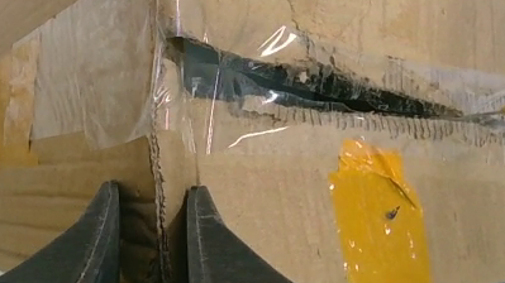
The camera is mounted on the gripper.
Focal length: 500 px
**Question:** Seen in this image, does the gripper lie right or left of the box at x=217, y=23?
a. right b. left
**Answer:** b

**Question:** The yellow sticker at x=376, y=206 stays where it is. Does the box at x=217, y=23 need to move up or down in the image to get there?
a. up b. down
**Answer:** b

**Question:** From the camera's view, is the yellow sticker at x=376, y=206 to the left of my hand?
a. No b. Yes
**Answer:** a

